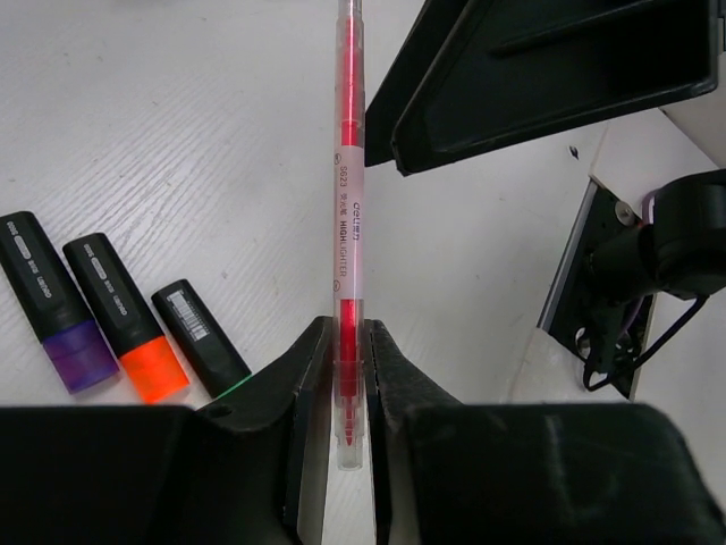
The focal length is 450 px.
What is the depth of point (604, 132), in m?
0.523
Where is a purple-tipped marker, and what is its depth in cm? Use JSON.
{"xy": [59, 315], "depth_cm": 23.7}
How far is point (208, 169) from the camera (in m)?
0.309
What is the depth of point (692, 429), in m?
0.447
